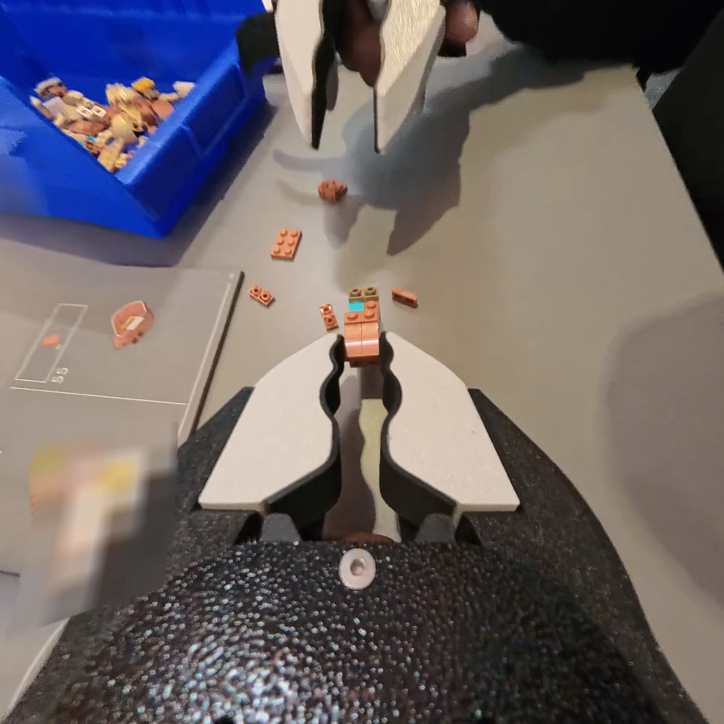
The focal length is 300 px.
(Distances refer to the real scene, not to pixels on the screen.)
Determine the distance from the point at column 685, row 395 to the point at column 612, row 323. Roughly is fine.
5 cm.
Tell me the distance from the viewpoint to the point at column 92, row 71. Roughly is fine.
32 cm.
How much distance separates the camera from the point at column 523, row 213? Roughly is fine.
21 cm.
